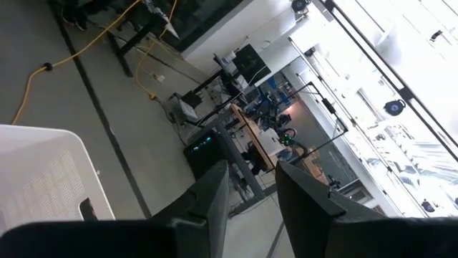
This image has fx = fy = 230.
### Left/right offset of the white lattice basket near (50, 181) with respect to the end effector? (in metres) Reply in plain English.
Centering the tool tip on the white lattice basket near (50, 181) calls for a sideways translation of 0.315 metres to the left.

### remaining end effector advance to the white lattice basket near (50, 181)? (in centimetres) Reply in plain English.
The gripper's remaining advance to be level with the white lattice basket near (50, 181) is 22.9 centimetres.

